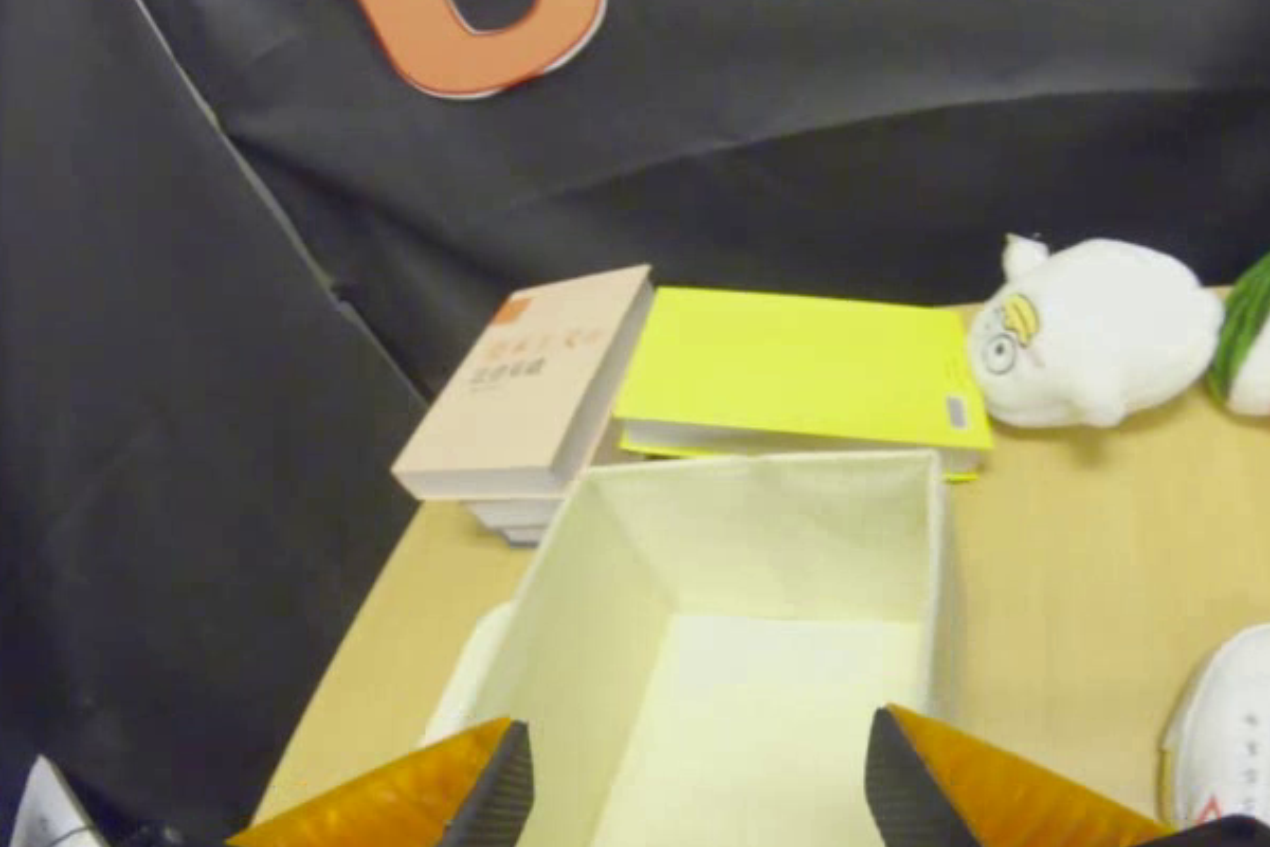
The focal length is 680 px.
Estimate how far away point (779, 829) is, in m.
0.316
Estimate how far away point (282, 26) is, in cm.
52.7
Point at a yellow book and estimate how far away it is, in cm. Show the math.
Location: (769, 369)
Edges: (632, 367), (978, 396)
Span in the image = sqrt((978 - 632)^2 + (396 - 367)^2) = 347 px
Physical span: about 25.7 cm
Depth = focal length * physical span / span in the image = 680 * 25.7 / 347 = 50.4 cm
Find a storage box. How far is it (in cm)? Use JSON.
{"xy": [712, 634], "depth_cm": 43.5}
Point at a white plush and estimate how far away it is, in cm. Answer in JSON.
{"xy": [1097, 327], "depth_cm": 39.8}
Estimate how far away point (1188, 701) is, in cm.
27.2
